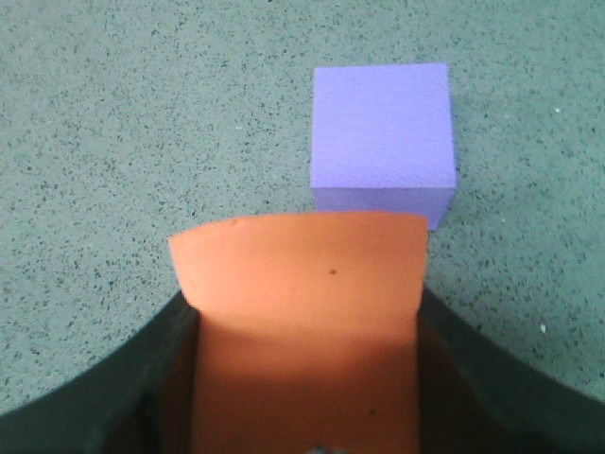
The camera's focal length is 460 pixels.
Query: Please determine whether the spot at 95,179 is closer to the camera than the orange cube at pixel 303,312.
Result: no
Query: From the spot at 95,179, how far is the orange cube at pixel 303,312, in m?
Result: 0.225 meters
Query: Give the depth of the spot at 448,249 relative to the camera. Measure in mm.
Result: 240 millimeters
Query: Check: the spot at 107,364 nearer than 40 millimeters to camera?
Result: no
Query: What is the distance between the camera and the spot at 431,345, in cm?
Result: 9.0 centimeters
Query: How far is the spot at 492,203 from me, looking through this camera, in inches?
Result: 9.7 inches
